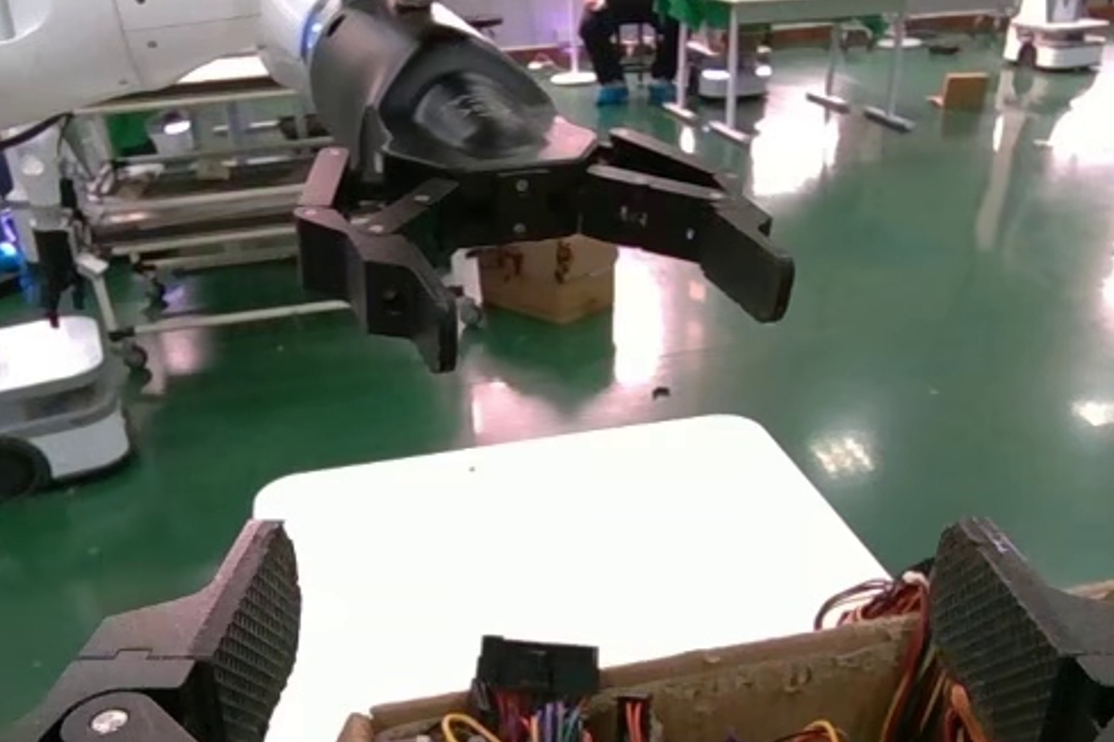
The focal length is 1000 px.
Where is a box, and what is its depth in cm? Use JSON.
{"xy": [543, 278], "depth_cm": 287.1}
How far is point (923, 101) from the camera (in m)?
4.84
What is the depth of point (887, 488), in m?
2.12
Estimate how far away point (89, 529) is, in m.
2.14
